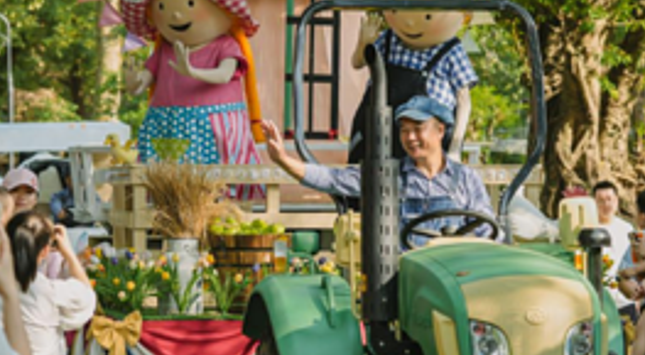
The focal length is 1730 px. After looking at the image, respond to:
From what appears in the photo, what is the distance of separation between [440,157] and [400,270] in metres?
0.84

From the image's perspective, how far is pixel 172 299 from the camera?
32.6ft

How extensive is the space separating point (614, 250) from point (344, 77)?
5.08m

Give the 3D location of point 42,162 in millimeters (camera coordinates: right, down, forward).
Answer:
(-4543, -240, 27993)

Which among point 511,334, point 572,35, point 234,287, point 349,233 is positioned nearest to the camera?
point 511,334

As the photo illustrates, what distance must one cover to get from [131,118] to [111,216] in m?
34.1

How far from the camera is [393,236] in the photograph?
7.46 m

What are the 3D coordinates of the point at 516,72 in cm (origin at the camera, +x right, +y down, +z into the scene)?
(477, -259, 4279)

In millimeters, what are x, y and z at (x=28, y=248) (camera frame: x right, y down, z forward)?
(-1233, 298, 7204)

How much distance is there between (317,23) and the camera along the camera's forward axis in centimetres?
1570

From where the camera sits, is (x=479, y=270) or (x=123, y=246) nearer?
(x=479, y=270)

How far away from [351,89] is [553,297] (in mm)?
9655

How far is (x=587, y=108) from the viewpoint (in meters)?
22.3

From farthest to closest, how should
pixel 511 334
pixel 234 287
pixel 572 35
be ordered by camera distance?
1. pixel 572 35
2. pixel 234 287
3. pixel 511 334

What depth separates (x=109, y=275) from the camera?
393 inches

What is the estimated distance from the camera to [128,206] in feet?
36.7

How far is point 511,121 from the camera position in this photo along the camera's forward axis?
4874 cm

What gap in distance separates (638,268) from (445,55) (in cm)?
287

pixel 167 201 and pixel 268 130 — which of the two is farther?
pixel 167 201

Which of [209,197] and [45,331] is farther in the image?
[209,197]

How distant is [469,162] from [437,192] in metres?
3.96

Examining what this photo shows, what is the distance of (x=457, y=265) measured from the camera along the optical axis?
23.7 ft
